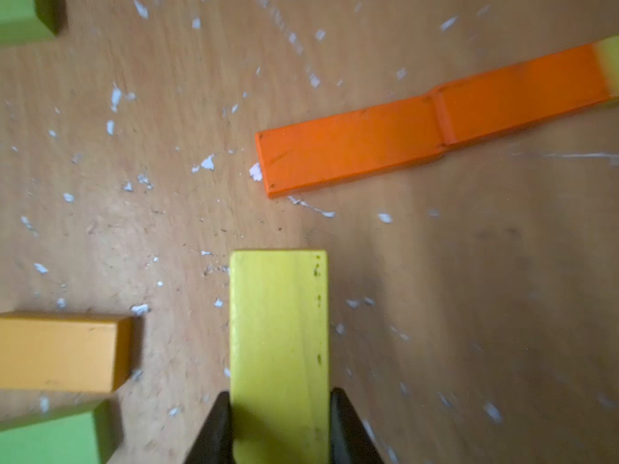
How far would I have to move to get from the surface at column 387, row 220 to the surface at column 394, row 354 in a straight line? Around 6.2 cm, point to point.
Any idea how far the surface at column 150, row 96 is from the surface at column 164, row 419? Straight line: 15.1 cm.
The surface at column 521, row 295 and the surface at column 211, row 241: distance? Roughly 15.7 cm in a straight line.
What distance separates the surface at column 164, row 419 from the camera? Depth: 13.6 cm.
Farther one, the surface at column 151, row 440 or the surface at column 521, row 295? That would be the surface at column 521, row 295.
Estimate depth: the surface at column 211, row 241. The surface at column 211, row 241 sits about 14.6 cm away.
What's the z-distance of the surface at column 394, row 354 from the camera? It's about 15.3 cm away.
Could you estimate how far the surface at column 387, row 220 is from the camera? Looks like 15.9 cm.
